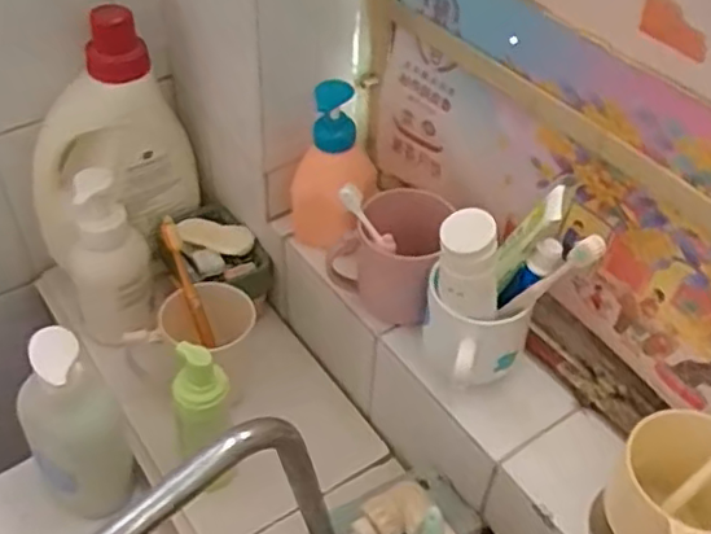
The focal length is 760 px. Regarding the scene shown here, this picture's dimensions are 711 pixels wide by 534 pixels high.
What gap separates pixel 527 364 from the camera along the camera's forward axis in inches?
24.63

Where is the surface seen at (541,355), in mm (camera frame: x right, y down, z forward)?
(153, 73, 632)

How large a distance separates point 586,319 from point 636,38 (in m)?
0.232

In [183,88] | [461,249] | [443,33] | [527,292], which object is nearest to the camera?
[461,249]

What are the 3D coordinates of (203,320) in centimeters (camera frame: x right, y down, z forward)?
(-14.5, 5.1, 72.8)

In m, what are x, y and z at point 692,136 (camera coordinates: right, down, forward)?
(0.214, -0.083, 0.490)

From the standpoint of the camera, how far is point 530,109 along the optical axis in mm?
596

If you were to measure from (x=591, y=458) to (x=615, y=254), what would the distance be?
0.524 ft

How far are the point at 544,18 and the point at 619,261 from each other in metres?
0.186

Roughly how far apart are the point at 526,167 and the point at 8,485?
1.821 ft

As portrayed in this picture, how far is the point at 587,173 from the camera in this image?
0.569 metres

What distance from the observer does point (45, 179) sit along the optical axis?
776mm

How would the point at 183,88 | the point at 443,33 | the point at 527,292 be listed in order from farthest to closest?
the point at 183,88 → the point at 443,33 → the point at 527,292

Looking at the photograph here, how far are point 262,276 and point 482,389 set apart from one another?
0.275 m

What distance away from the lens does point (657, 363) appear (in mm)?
582

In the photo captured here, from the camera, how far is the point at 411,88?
26.92 inches

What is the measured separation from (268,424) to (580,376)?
311 millimetres

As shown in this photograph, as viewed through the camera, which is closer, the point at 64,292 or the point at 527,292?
the point at 527,292

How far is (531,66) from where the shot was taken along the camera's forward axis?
57.1 centimetres

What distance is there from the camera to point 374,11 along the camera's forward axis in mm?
690

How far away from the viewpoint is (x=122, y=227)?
728 mm

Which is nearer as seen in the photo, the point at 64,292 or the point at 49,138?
the point at 49,138
